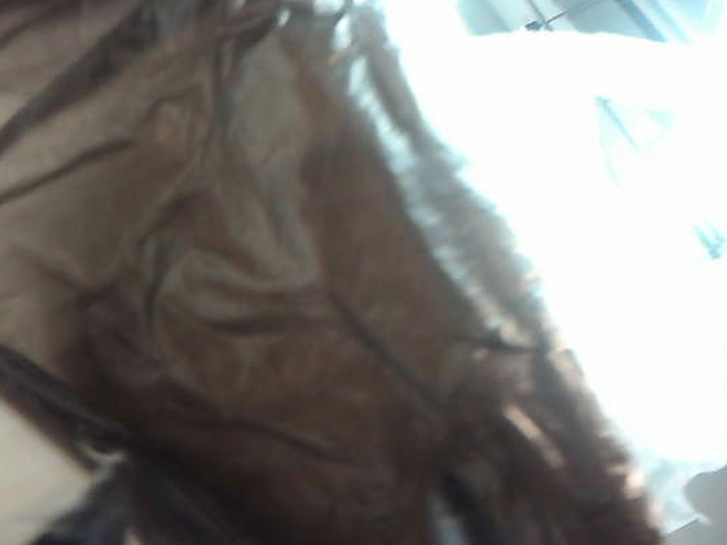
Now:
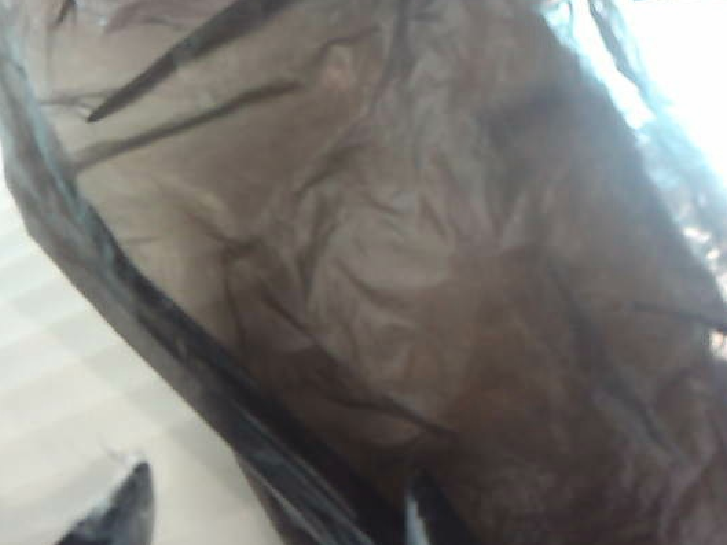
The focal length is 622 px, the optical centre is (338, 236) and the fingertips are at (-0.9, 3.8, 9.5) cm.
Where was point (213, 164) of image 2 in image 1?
[60, 221]
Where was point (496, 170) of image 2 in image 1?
[302, 212]
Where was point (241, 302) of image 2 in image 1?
[96, 345]
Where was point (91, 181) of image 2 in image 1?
out of view
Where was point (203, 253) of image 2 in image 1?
[61, 303]
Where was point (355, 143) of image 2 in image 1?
[191, 191]
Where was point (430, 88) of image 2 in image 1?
[246, 140]
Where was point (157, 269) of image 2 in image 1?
[17, 322]
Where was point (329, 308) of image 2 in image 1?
[172, 342]
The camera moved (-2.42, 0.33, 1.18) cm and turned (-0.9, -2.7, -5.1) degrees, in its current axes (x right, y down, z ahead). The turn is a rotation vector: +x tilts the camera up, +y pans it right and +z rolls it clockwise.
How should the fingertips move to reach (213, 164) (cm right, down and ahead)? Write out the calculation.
Match in image 1: (60, 221)
Lens distortion: small
With the camera's turn undone = (60, 221) rotated by (0.9, 2.7, 5.1) degrees = (97, 189)
Shift in x = 97 - 213 = -116 px
Pixels from centre = 97 - 338 = -241 px
Depth = (focal length · move right - pixels from centre · move ahead) / shift = (622 · (-2.42) - (-241) · 1.18) / (-116) = (-1505.24 - (-284.38)) / (-116) = -1220.86 / (-116) = 10.5 cm
Right of the camera = (x - centre x) · depth / focal length = (213 - 338) · 10.5 / 622 = -2.1 cm
Down from the camera = (y - centre y) · depth / focal length = (164 - 236) · 10.5 / 622 = -1.2 cm
From the fingertips = (right, down, depth) - fingertips = (-2.1, -1.2, 10.5) - (-0.9, 3.8, 9.5) = (-1.2, -5.0, 1.0) cm
Would closing now pinch that exact spot? no
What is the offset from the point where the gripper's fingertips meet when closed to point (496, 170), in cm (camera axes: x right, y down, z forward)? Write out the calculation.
Match in image 1: (302, 212)
Lens distortion: small
With the camera's turn undone = (302, 212) rotated by (0.9, 2.7, 5.1) degrees = (334, 200)
Shift in x = 334 - 496 = -162 px
Pixels from centre = 334 - 338 = -4 px
Depth = (focal length · move right - pixels from centre · move ahead) / shift = (622 · (-2.42) - (-4) · 1.18) / (-162) = (-1505.24 - (-4.72)) / (-162) = -1500.52 / (-162) = 9.3 cm
Right of the camera = (x - centre x) · depth / focal length = (496 - 338) · 9.3 / 622 = 2.4 cm
Down from the camera = (y - centre y) · depth / focal length = (170 - 236) · 9.3 / 622 = -1.0 cm
From the fingertips = (right, down, depth) - fingertips = (2.4, -1.0, 9.3) - (-0.9, 3.8, 9.5) = (3.3, -4.8, -0.2) cm
Would closing now pinch that exact spot? no
